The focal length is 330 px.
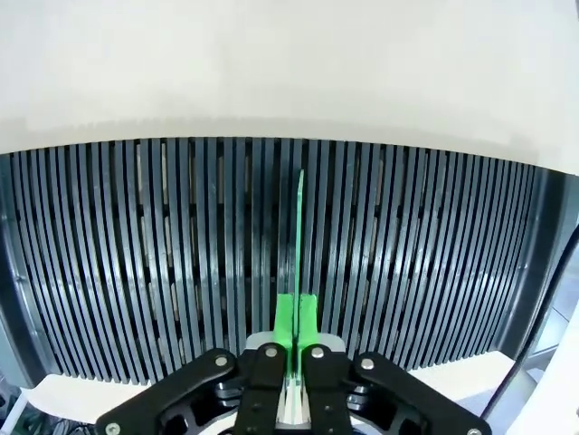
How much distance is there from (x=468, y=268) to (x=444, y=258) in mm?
26

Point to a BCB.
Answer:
(298,218)

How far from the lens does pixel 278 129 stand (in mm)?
195

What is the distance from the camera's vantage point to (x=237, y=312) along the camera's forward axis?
20.5 cm

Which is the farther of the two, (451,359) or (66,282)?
(451,359)

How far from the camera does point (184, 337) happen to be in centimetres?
20.4

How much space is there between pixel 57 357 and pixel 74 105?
0.192 meters

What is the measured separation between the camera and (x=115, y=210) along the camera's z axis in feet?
0.576

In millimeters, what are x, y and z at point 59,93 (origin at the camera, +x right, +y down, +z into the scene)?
(-154, -89, 165)

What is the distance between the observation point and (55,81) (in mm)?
161

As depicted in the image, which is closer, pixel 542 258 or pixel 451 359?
pixel 542 258

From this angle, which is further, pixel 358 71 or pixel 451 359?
pixel 451 359

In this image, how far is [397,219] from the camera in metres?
0.204

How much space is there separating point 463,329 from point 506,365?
0.156 meters

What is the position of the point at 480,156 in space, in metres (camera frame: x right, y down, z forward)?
(0.137, -0.050, 0.199)

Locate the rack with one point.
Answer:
(137, 255)

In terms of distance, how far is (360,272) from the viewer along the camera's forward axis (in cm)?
21.0

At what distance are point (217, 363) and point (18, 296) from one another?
0.186m

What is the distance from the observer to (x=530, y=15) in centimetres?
18.7
